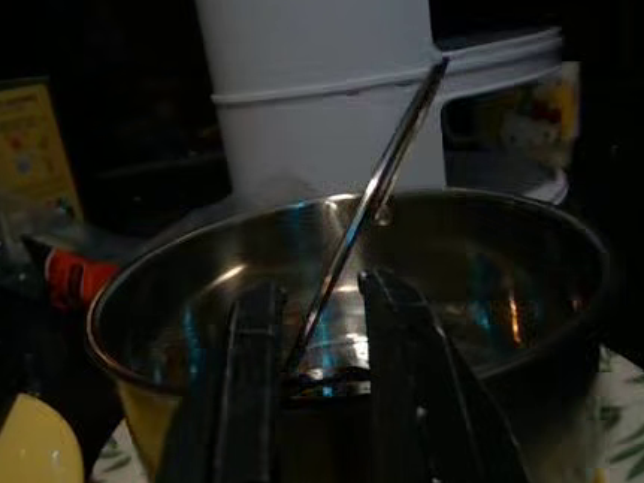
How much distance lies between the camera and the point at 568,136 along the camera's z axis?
19.04 inches

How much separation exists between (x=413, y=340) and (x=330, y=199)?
0.16 metres

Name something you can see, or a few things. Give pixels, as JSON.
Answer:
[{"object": "thin utensil", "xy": [374, 208]}]

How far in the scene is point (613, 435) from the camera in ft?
0.61

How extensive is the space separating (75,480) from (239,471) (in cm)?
14.8

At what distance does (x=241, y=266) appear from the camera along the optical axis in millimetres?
232

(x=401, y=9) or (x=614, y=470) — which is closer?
(x=614, y=470)

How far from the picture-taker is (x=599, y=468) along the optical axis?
172 millimetres

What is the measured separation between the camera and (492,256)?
0.687 ft

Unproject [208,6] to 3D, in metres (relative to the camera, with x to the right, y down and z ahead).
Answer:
(-0.068, -0.142, 0.359)

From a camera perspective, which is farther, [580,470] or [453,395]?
[580,470]

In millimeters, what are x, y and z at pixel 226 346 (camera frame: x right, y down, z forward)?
(-13, 15, 85)

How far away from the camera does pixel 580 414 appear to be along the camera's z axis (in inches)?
5.46

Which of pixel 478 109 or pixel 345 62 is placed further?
pixel 478 109

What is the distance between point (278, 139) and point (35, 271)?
0.17 meters

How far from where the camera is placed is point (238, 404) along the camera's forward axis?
0.246 ft

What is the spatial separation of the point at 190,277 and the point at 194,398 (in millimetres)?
148

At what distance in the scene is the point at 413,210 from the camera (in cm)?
22.9
